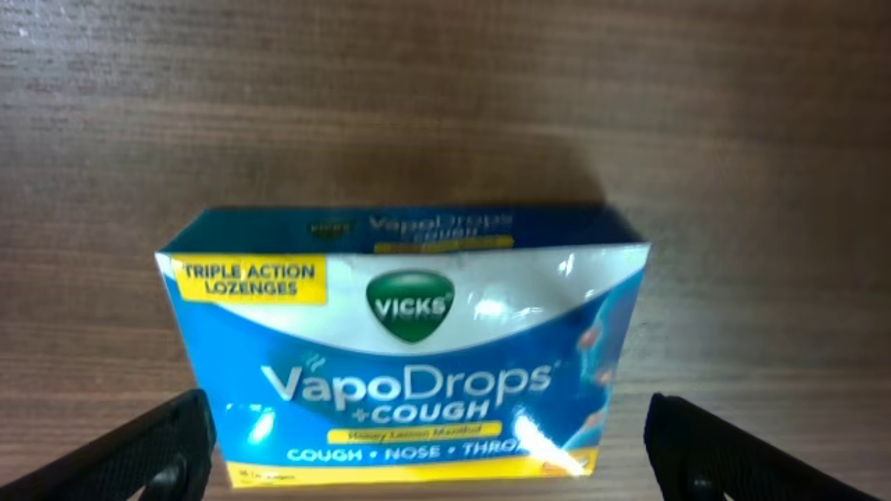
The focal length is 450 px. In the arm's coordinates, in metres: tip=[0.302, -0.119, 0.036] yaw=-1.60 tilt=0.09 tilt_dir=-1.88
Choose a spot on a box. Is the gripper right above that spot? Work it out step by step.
Box: at (404, 331)
Spot straight below the gripper: (435, 364)
Error right in the picture ≈ -0.007 m
Error up in the picture ≈ 0.010 m
Picture right, in the arm's axes = (cos(yaw), sin(yaw)) = (cos(-1.60), sin(-1.60)) = (-0.029, -1.000)
Picture up, in the arm's axes = (-sin(yaw), cos(yaw)) = (1.000, -0.029)
Move = error right × picture right + error up × picture up = -0.007 × (-0.029, -1.000) + 0.010 × (1.000, -0.029) = (0.010, 0.007) m
Goal = tip + move = (0.302, -0.119) + (0.010, 0.007) = (0.312, -0.112) m
Distance to move = √(0.010² + 0.007²) = 0.012 m
Lined up (within 0.02 m)? 0.012 < 0.02, so yes
